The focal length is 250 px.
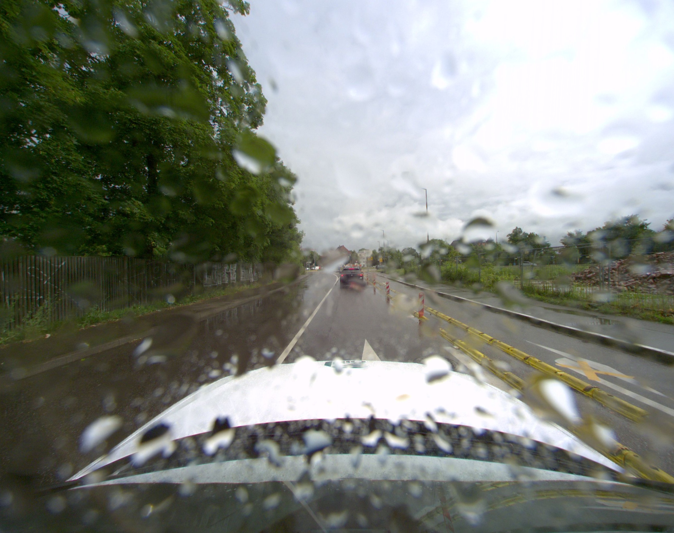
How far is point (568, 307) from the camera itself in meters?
8.32

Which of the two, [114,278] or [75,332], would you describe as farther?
[114,278]

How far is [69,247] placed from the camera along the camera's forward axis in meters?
7.63

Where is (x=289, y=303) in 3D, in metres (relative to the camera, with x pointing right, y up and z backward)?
(-6.73, -4.95, -32.63)

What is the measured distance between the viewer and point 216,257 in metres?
17.8

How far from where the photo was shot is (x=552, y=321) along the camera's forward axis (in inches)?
260

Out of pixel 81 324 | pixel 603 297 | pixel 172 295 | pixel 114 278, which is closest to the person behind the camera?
pixel 81 324

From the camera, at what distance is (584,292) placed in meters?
9.08

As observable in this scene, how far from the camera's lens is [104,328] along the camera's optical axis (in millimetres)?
6963

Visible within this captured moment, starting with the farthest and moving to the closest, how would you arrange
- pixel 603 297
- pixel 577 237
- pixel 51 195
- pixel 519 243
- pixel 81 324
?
pixel 577 237
pixel 519 243
pixel 603 297
pixel 81 324
pixel 51 195

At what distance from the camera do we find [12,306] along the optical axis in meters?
5.84

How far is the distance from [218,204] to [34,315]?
225 inches

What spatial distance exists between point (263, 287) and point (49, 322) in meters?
15.9

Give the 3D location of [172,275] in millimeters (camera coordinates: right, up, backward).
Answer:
(-7568, -465, -11293)

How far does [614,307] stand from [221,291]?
54.3ft

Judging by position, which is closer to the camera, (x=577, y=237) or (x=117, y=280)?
(x=117, y=280)

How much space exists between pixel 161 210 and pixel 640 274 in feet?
73.9

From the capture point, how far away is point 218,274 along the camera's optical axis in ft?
50.5

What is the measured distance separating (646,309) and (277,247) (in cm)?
2022

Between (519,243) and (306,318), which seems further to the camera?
(519,243)

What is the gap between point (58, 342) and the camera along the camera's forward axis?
5862mm

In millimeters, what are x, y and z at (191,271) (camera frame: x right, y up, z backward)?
(-7575, -322, -12725)

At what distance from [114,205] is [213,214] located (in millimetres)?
3103
